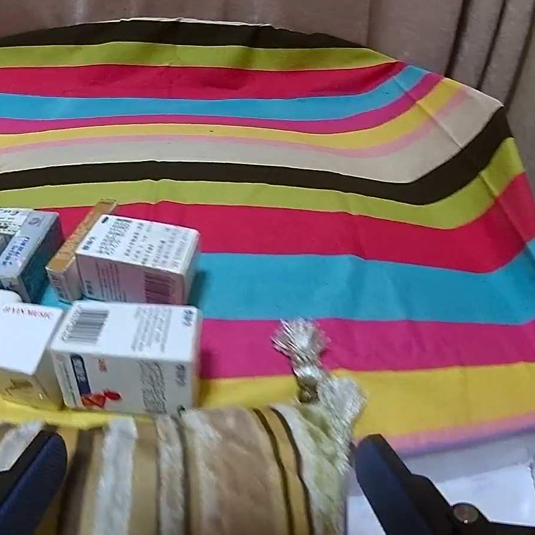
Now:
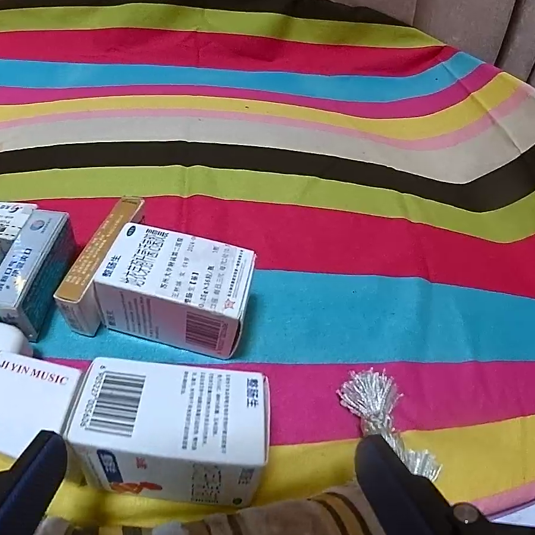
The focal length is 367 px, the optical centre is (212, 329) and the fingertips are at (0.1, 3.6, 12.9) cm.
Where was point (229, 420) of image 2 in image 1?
[168, 334]
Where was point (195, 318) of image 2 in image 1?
[150, 278]
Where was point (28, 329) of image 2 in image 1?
[25, 297]
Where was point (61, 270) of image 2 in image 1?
[52, 252]
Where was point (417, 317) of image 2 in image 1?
[349, 285]
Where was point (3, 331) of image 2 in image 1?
[5, 296]
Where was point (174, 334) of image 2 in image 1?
[137, 295]
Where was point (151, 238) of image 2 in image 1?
[120, 224]
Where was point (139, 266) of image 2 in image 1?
[109, 242]
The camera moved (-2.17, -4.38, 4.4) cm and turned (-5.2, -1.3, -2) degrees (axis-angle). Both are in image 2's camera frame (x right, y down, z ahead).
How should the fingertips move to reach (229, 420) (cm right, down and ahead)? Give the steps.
Same point in image 1: (168, 334)
Lens distortion: small
With the camera's turn undone = (168, 334) rotated by (5.2, 1.3, 2) degrees = (177, 299)
Parallax in y = 299 − 420 = -121 px
Pixels from centre = 299 − 329 = -30 px
Depth = (focal length × move down − pixels from centre × move ahead) ÷ parallax = (367 × (-4.38) − (-30) × 4.4) ÷ (-121) = (-1607.46 − (-132)) ÷ (-121) = -1475.46 ÷ (-121) = 12.2 cm
Right of the camera = (x − centre x) × depth ÷ focal length = (229 − 212) × 12.2 ÷ 367 = 0.6 cm
Down from the camera = (y − centre y) × depth ÷ focal length = (420 − 329) × 12.2 ÷ 367 = 3.0 cm
From the fingertips = (right, down, depth) − fingertips = (0.6, 3.0, 12.2) − (0.1, 3.6, 12.9) = (0.5, -0.6, -0.7) cm
Is that point where the fingertips would close? yes
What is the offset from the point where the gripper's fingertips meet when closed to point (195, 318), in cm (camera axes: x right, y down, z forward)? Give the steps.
Same point in image 1: (150, 278)
Lens distortion: small
With the camera's turn undone = (150, 278) rotated by (5.2, 1.3, 2) degrees = (160, 242)
Parallax in y = 242 − 318 = -76 px
Pixels from centre = 242 − 329 = -87 px
Depth = (focal length × move down − pixels from centre × move ahead) ÷ parallax = (367 × (-4.38) − (-87) × 4.4) ÷ (-76) = (-1607.46 − (-382.8)) ÷ (-76) = -1224.66 ÷ (-76) = 16.1 cm
Right of the camera = (x − centre x) × depth ÷ focal length = (195 − 212) × 16.1 ÷ 367 = -0.7 cm
Down from the camera = (y − centre y) × depth ÷ focal length = (318 − 329) × 16.1 ÷ 367 = -0.5 cm
From the fingertips = (right, down, depth) − fingertips = (-0.7, -0.5, 16.1) − (0.1, 3.6, 12.9) = (-0.8, -4.1, 3.2) cm
Is that point where the fingertips would close? no
